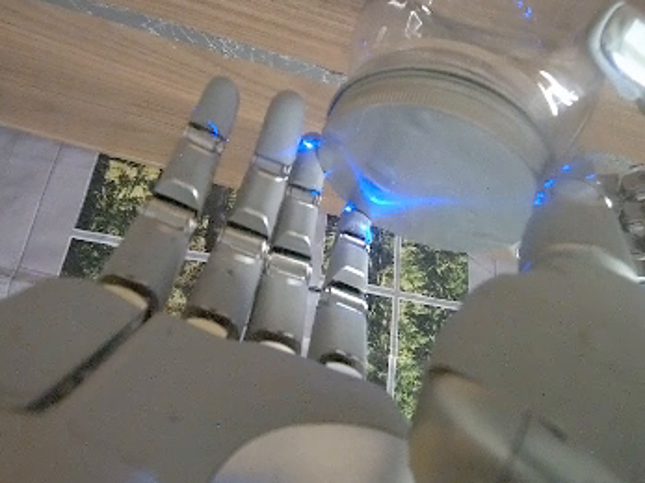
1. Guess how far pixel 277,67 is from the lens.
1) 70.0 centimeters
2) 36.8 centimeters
2
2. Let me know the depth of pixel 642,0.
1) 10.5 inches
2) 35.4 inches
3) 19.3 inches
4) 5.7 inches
1
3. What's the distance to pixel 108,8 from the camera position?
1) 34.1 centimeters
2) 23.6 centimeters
1
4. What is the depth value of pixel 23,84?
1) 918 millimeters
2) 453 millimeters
2
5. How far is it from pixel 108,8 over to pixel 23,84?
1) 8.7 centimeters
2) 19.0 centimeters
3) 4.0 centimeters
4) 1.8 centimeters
2
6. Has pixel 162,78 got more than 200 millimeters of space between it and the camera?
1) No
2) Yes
2
